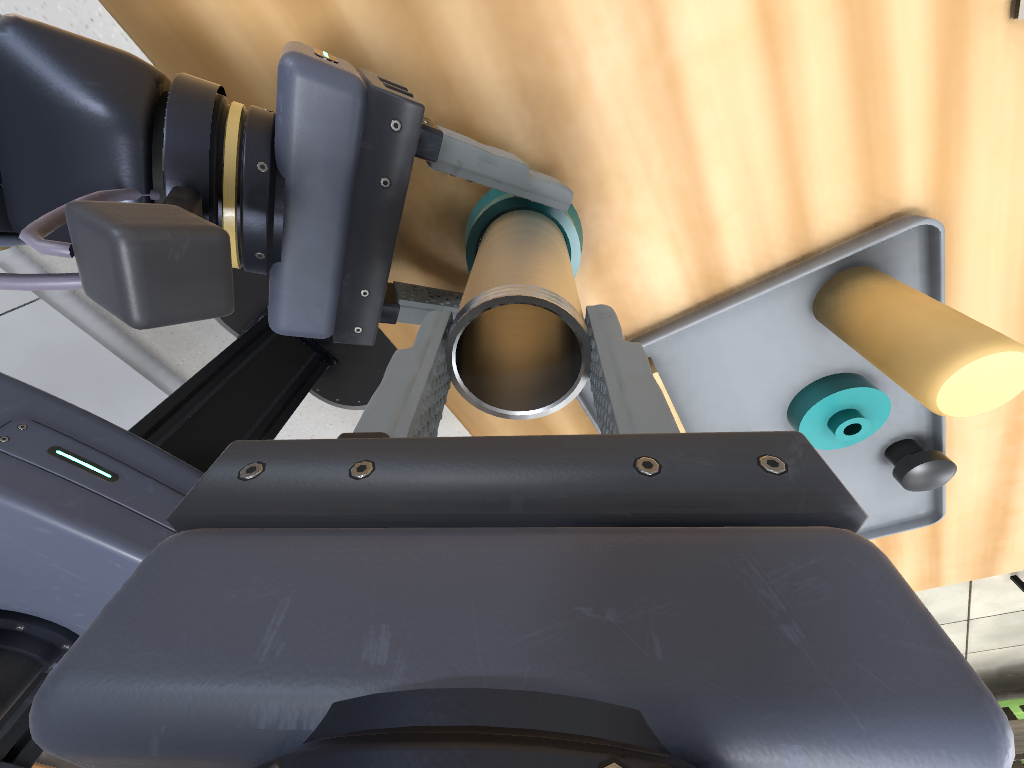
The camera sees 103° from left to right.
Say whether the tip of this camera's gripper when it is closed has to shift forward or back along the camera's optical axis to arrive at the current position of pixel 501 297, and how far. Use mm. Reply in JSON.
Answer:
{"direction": "back", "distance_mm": 33}

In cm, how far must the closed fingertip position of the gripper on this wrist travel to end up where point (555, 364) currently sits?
2.3

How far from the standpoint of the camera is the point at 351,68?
6.04 inches

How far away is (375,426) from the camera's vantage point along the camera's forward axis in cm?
10.3

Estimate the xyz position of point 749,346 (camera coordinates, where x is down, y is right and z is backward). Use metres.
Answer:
(-0.026, 0.167, -0.289)

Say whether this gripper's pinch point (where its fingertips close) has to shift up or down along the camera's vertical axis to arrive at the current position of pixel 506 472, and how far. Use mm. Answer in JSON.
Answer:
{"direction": "down", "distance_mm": 37}

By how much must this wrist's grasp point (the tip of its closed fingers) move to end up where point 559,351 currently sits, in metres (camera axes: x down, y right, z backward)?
(0.007, 0.018, -0.015)

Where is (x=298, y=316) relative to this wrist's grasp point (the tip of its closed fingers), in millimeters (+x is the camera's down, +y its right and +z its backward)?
(-10, -100, -24)

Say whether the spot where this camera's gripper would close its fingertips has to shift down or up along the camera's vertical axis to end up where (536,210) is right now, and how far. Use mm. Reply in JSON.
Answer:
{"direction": "up", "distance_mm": 73}

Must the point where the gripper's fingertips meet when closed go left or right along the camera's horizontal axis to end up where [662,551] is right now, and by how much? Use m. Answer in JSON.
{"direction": "right", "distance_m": 0.018}

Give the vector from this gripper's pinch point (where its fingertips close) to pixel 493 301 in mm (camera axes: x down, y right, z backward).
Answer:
(-5, -9, 32)

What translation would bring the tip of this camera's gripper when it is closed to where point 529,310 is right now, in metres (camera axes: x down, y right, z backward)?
(-0.020, 0.007, -0.066)

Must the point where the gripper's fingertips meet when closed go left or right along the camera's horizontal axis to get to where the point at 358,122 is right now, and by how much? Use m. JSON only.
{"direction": "left", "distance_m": 0.058}

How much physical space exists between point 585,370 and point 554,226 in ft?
0.36

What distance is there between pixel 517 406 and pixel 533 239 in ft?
0.25

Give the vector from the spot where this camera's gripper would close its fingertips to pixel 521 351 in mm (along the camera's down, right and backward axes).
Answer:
(6, 1, -31)

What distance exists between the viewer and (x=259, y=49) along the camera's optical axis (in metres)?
0.21

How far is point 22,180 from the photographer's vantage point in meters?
0.13

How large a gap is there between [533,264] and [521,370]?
1.86 inches

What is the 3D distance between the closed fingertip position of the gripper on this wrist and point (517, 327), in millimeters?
51
